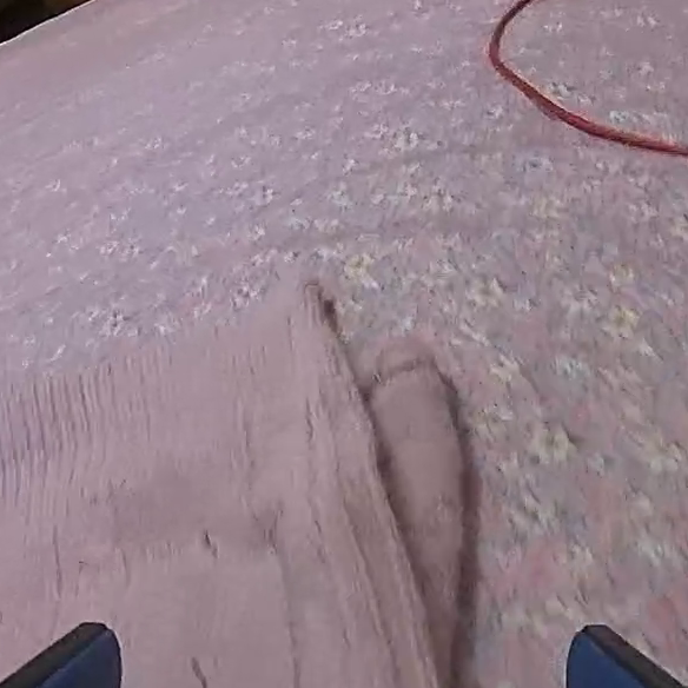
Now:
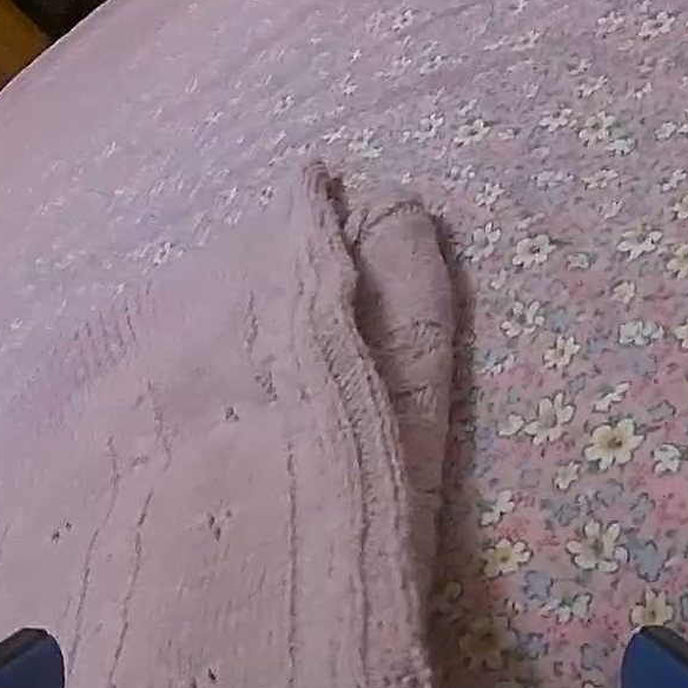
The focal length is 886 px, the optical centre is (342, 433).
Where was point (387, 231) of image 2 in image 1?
[404, 389]
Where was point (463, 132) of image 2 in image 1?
[477, 290]
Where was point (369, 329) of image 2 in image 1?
[391, 499]
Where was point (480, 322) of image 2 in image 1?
[484, 503]
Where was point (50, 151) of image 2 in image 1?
out of view
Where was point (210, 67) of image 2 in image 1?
[177, 128]
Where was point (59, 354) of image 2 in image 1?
out of view
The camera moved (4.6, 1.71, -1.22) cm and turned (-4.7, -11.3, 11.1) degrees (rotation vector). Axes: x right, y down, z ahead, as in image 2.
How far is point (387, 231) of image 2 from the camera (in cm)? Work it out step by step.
In image 1: (404, 389)
Lens distortion: small
With the camera's turn undone = (404, 389) rotated by (4.7, 11.3, -11.1) degrees = (567, 284)
Shift in x = 567 − 387 = 180 px
Pixels from centre = 567 − 342 = 225 px
Depth = (focal length × move right − pixels from centre × move ahead) ÷ shift = (886 × 4.6 − 225 × (-1.22)) ÷ 180 = (4075.6 − (-274.5)) ÷ 180 = 4350.1 ÷ 180 = 24.2 cm
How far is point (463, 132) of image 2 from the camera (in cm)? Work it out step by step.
In image 1: (477, 290)
Lens distortion: too large to triangulate
Depth by eye ≈ 27.9 cm
